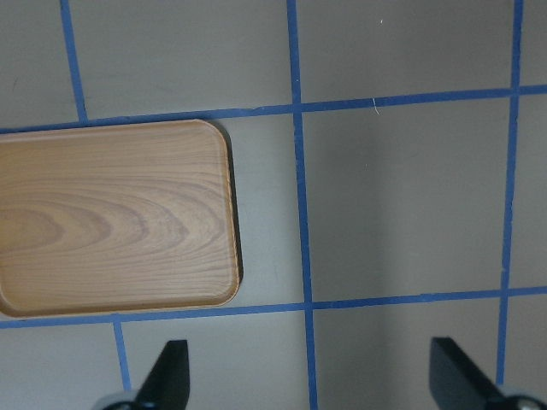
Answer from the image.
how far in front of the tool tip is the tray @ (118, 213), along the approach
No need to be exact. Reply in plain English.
About 31 centimeters along the axis.

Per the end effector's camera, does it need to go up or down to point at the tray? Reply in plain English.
The answer is up.

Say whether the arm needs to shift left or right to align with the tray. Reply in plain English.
For the tray, it's left.

